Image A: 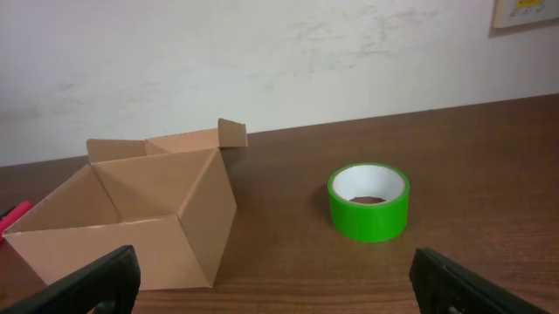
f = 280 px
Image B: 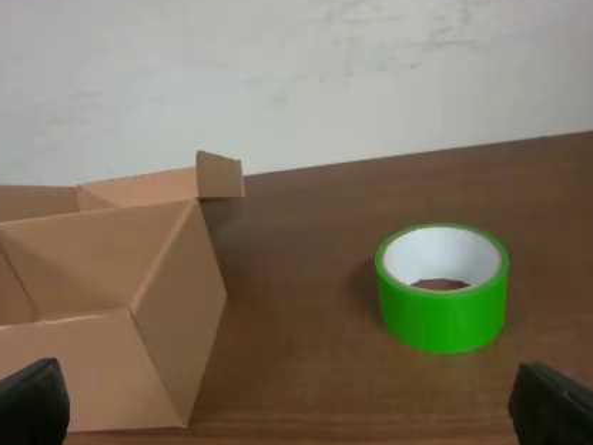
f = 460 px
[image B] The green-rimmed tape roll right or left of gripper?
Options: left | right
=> right
